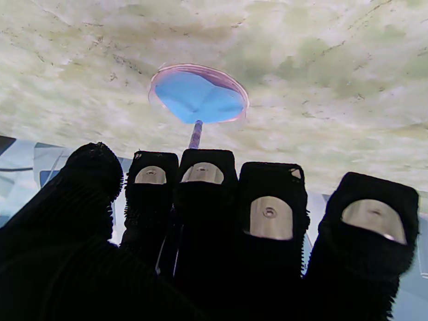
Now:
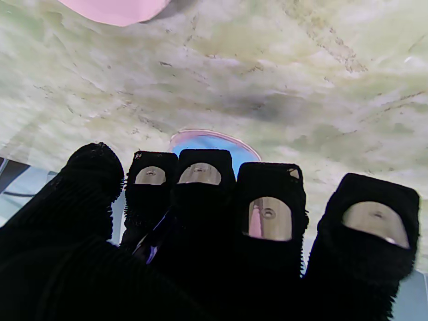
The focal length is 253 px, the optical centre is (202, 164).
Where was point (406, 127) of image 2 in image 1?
[396, 31]
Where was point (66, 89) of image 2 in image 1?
[30, 28]
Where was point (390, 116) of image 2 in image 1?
[380, 17]
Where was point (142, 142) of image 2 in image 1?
[122, 90]
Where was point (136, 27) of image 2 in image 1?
out of view
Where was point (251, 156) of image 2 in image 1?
[236, 92]
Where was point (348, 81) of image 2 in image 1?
out of view
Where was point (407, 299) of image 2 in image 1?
hidden
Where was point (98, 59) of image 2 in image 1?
out of view
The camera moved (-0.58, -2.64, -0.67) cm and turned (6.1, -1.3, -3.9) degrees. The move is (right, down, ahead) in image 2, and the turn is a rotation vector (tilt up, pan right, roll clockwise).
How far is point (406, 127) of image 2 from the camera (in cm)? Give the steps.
Same point in image 1: (396, 31)
Lens distortion: small
With the camera's turn undone = (396, 31) rotated by (-6.1, 1.3, 3.9) degrees = (404, 75)
Parallax in y = 75 - 127 = -52 px
Pixels from centre = 75 - 164 = -89 px
Depth = (focal length * move down - pixels from centre * move ahead) / parallax = (253 * (-2.64) - (-89) * (-0.67)) / (-52) = (-667.92 - 59.63) / (-52) = -727.55 / (-52) = 14.0 cm
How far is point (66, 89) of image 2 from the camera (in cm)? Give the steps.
Same point in image 1: (30, 28)
Lens distortion: small
With the camera's turn undone = (30, 28) rotated by (-6.1, 1.3, 3.9) degrees = (55, 52)
Parallax in y = 52 - 89 = -37 px
Pixels from centre = 52 - 164 = -112 px
Depth = (focal length * move down - pixels from centre * move ahead) / parallax = (253 * (-2.64) - (-112) * (-0.67)) / (-37) = (-667.92 - 75.04) / (-37) = -742.96 / (-37) = 20.1 cm
